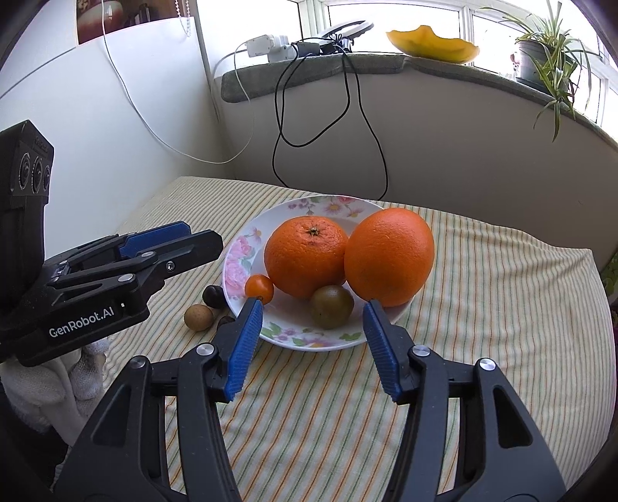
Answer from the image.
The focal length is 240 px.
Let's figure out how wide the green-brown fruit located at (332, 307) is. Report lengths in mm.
It measures about 31 millimetres.
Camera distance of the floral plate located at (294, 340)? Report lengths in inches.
The floral plate located at (294, 340) sits about 6.0 inches away.
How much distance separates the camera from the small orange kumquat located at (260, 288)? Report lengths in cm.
Looks like 17.6 centimetres.
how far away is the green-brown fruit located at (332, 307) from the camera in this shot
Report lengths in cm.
Its depth is about 15.9 centimetres.
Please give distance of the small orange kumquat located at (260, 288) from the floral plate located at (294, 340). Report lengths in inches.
I'd say 1.9 inches.
